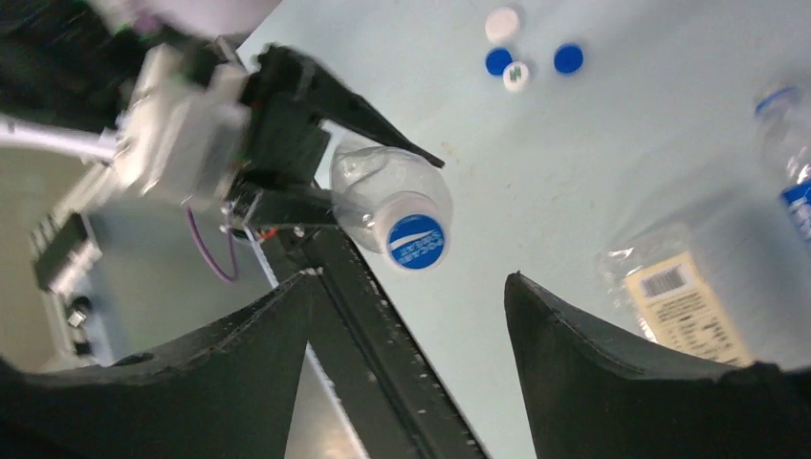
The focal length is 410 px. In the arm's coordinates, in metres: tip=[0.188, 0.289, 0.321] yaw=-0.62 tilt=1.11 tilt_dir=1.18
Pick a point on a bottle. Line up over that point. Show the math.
Bottle: at (392, 205)
Where the gripper would land: (538, 293)
Error right in the image ~ -0.017 m
Error up in the image ~ 0.034 m
Image right, in the arm's axes = (cos(yaw), sin(yaw)) = (cos(-0.62), sin(-0.62)) = (0.814, -0.581)
Image up, in the arm's axes = (-sin(yaw), cos(yaw)) = (0.581, 0.814)
Move = error right * image right + error up * image up = -0.017 * (0.814, -0.581) + 0.034 * (0.581, 0.814) = (0.006, 0.038) m
New position = tip + move = (0.188, 0.289) + (0.006, 0.038) = (0.194, 0.327) m
Distance to move = sqrt(0.006**2 + 0.038**2) = 0.038 m
Lined up to begin with (within 0.02 m)? 0.038 >= 0.02, so no
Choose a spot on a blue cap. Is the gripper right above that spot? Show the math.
Blue cap: at (499, 57)
Where the gripper would land: (538, 293)
Error right in the image ~ -0.026 m
Error up in the image ~ 0.274 m
Image right, in the arm's axes = (cos(yaw), sin(yaw)) = (cos(-0.62), sin(-0.62)) = (0.814, -0.581)
Image up, in the arm's axes = (-sin(yaw), cos(yaw)) = (0.581, 0.814)
Move = error right * image right + error up * image up = -0.026 * (0.814, -0.581) + 0.274 * (0.581, 0.814) = (0.138, 0.238) m
New position = tip + move = (0.188, 0.289) + (0.138, 0.238) = (0.326, 0.527) m
Distance to move = sqrt(0.138**2 + 0.238**2) = 0.275 m
Lined up (within 0.02 m)? 0.275 >= 0.02, so no
